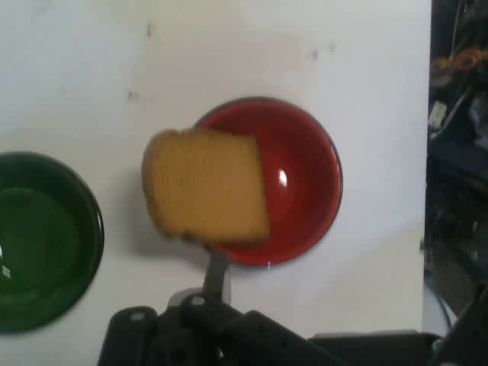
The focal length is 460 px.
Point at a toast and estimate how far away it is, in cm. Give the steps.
Location: (207, 194)
Edges: (201, 129), (207, 243)
Size in the image = √((207 − 201)² + (243 − 129)²) = 114 px
True size ≈ 10.2 cm
Distance from the camera = focal length × true size ÷ size in the image = 460 × 10.2 ÷ 114 = 41.2 cm
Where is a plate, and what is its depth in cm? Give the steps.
Location: (305, 175)
Edges: (261, 98), (288, 261)
Size in the image = √((288 − 261)² + (261 − 98)²) = 165 px
True size ≈ 16.1 cm
Distance from the camera = focal length × true size ÷ size in the image = 460 × 16.1 ÷ 165 = 44.9 cm
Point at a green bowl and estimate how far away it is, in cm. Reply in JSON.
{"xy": [38, 240], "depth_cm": 44.8}
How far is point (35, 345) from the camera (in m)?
0.444
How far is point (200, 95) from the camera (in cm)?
47.7
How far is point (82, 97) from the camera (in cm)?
46.9
